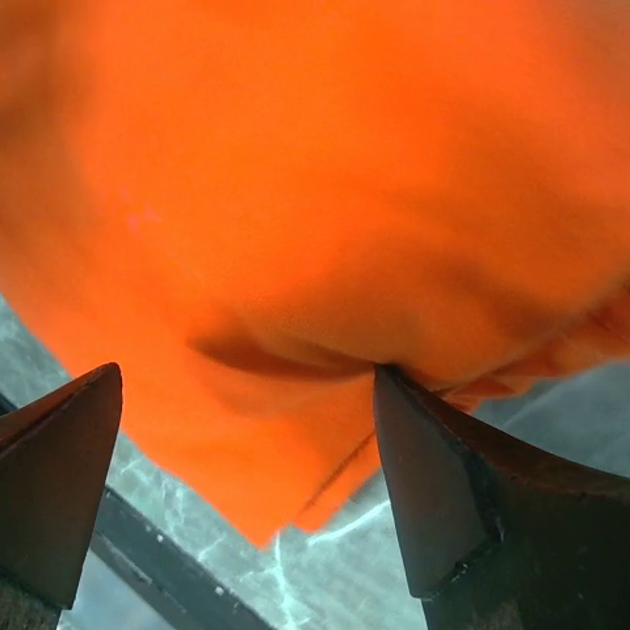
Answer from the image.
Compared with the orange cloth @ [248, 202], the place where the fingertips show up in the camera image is lower.
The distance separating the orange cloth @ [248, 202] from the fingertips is 1.9 inches.
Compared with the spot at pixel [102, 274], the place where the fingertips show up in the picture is lower.
